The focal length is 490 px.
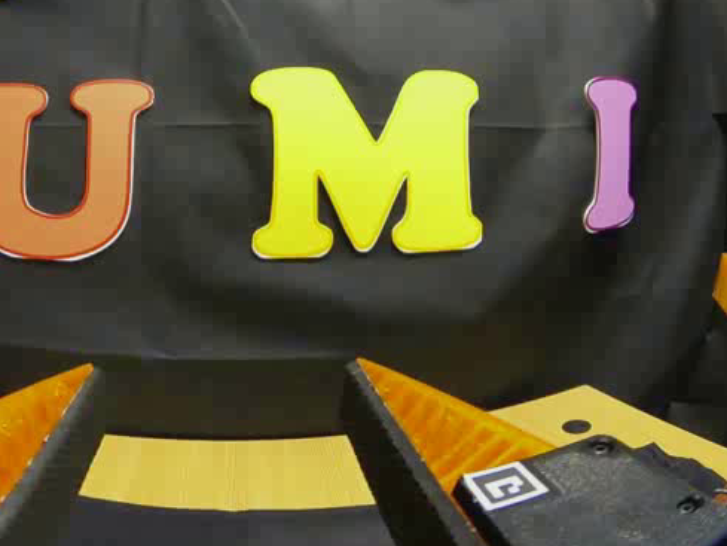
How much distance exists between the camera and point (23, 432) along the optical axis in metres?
0.09

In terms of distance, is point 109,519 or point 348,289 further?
point 348,289

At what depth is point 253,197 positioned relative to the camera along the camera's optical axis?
0.66m

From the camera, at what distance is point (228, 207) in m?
0.65

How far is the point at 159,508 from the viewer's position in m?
0.50

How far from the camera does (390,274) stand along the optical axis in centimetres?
73.7

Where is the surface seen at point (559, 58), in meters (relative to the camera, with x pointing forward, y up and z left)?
(0.766, 0.418, -0.400)

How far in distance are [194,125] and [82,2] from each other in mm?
308

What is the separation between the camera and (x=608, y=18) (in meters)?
0.79

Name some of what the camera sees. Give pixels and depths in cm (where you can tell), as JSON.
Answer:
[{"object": "jeans", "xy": [222, 545]}, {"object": "light wooden table", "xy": [226, 472], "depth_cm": 62.3}]

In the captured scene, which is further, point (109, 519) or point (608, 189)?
point (608, 189)

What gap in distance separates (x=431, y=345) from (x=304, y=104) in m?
0.48

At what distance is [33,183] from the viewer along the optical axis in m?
0.56

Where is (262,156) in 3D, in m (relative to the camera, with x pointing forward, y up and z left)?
(0.651, 0.188, 0.143)

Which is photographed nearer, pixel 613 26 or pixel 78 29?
pixel 78 29

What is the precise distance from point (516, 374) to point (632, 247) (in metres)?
0.37

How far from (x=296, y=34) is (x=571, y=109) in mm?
530

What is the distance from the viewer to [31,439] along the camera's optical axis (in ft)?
0.29
